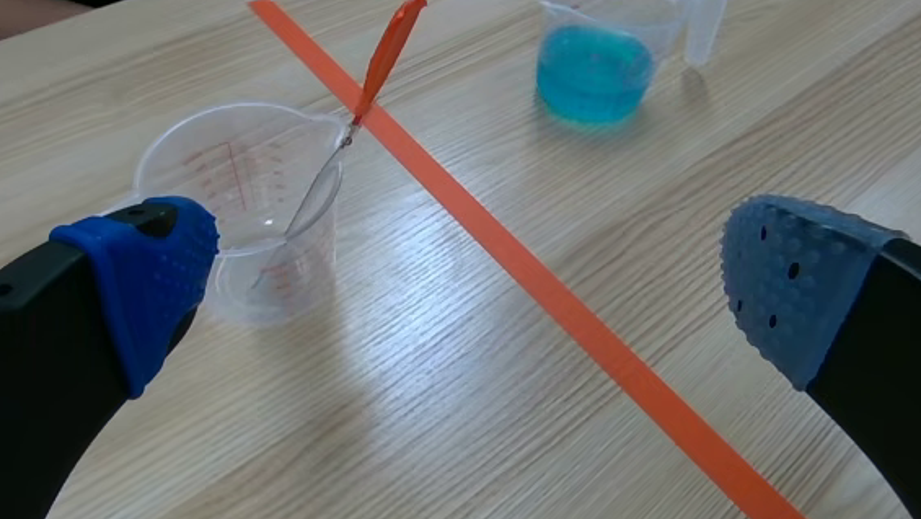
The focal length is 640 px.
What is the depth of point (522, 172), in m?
0.415
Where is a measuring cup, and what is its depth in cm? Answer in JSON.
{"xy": [618, 8], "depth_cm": 45.1}
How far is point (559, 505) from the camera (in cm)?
28.5
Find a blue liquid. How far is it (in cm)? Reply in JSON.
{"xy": [594, 70], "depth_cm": 40.2}
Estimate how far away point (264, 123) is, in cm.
32.1
